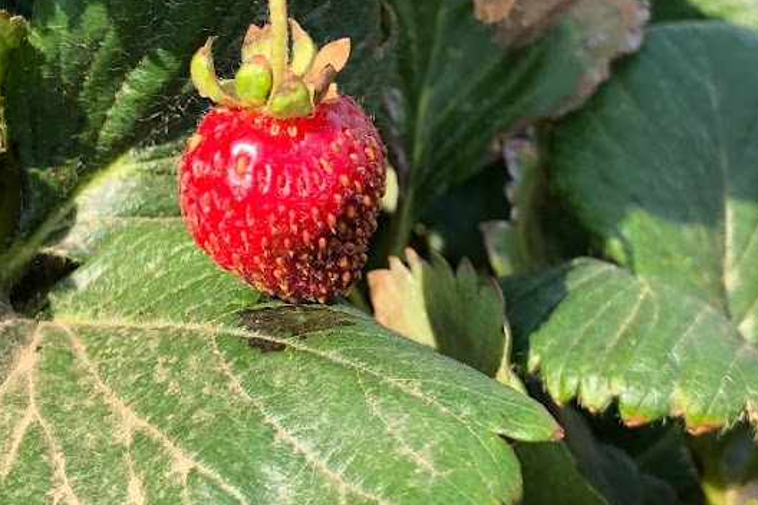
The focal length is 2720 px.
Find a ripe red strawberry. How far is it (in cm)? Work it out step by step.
Pixel: (283, 177)
Opposite edges: (261, 33), (299, 301)
Span in the image = sqrt((299 - 261)^2 + (301 - 33)^2) = 271 px
Actual span: about 3.1 cm
Distance from the camera = focal length * actual span / span in the image = 2720 * 3.1 / 271 = 31.1 cm
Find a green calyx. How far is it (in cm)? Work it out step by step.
Pixel: (263, 66)
Opposite edges: (191, 81), (346, 63)
Span in the image = sqrt((346 - 191)^2 + (81 - 63)^2) = 156 px
Actual span: about 1.8 cm
Distance from the camera = focal length * actual span / span in the image = 2720 * 1.8 / 156 = 31.4 cm
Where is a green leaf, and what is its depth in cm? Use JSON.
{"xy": [167, 446], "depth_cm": 30.9}
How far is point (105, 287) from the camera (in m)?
0.34
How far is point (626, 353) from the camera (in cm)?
36.3
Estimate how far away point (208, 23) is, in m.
0.33
